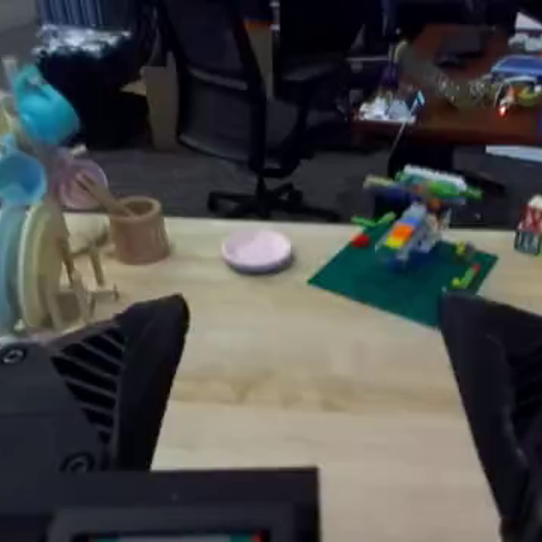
Side to side, the width of the tan cup is about 0.06 meters.
The camera sees the pink plate at x=258, y=249 at a depth of 0.64 meters.
The estimate for the length of the tan cup is 0.08 meters.
